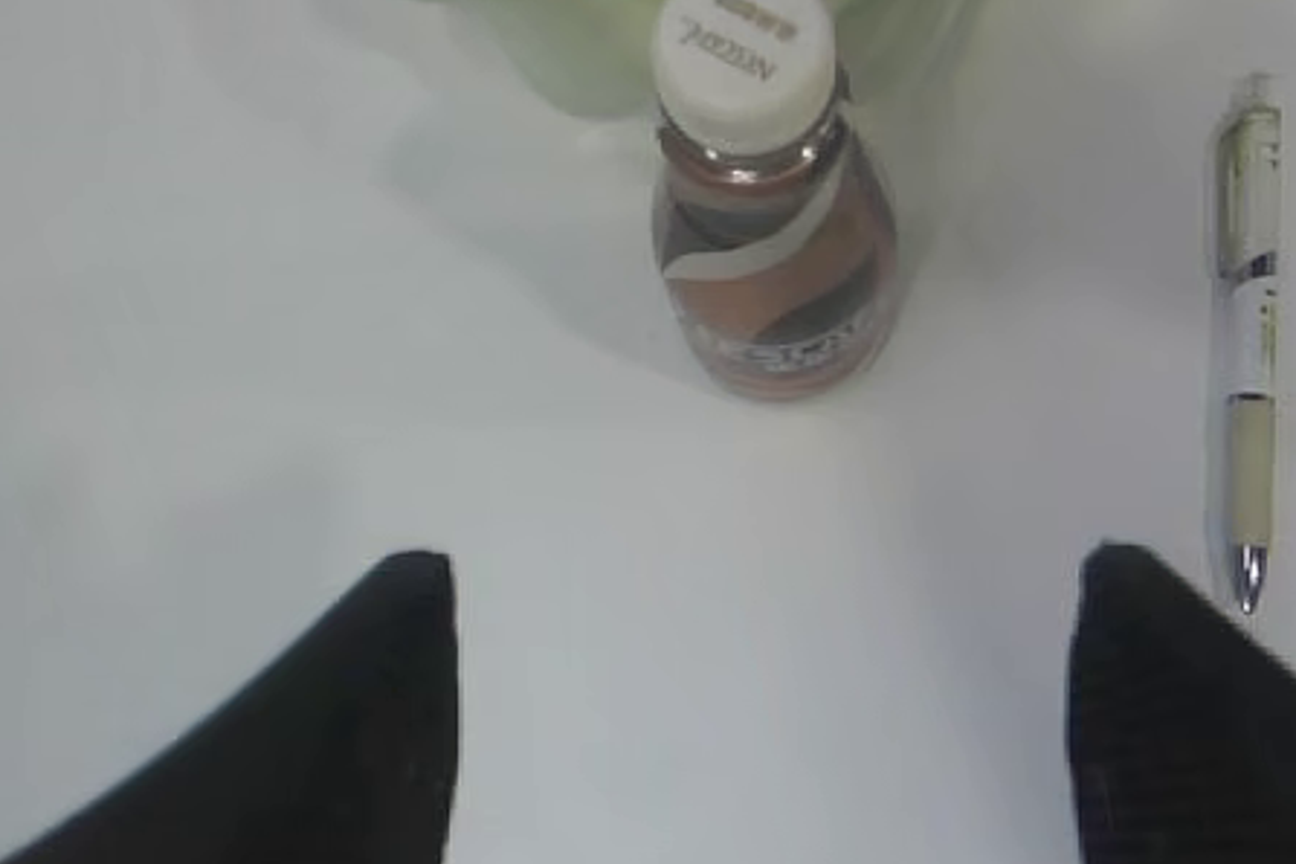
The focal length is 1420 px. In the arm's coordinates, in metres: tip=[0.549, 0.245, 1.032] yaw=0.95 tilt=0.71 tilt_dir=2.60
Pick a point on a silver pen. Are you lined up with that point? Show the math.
Silver pen: at (1251, 134)
Going straight down, the gripper lands at: (815, 742)
Error right in the picture ≈ 0.123 m
Error up in the picture ≈ 0.162 m
Picture right, in the arm's axes = (cos(yaw), sin(yaw)) = (cos(0.95), sin(0.95)) = (0.582, 0.813)
Picture up, in the arm's axes = (-sin(yaw), cos(yaw)) = (-0.813, 0.582)
Move = error right × picture right + error up × picture up = 0.123 × (0.582, 0.813) + 0.162 × (-0.813, 0.582) = (-0.060, 0.194) m
Target = tip + move = (0.549, 0.245) + (-0.060, 0.194) = (0.489, 0.439) m
Length of the move = √((-0.060)² + 0.194²) = 0.203 m
Lined up (within 0.02 m)? 0.203 ≥ 0.02, so no
